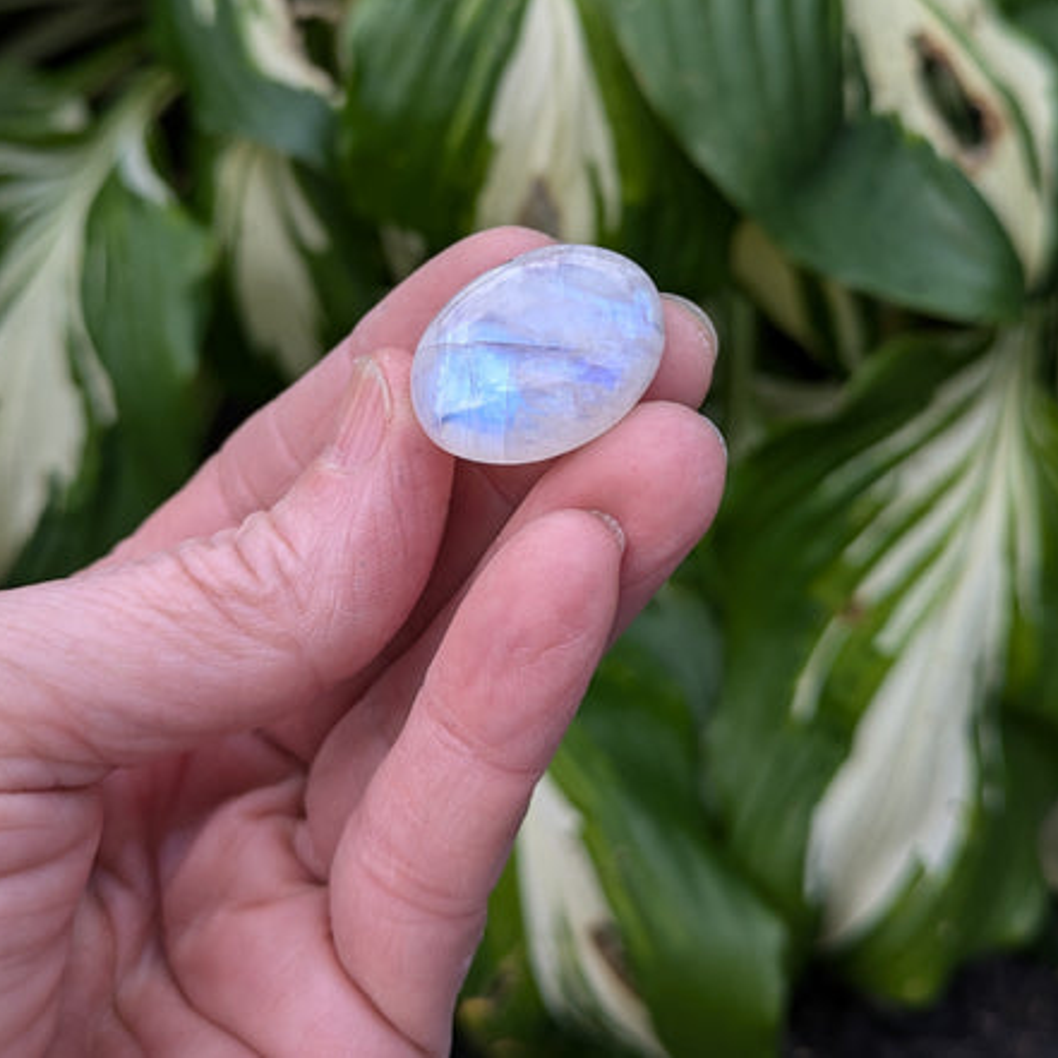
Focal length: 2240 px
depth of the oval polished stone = 20.6 cm
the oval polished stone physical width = 1.8 cm
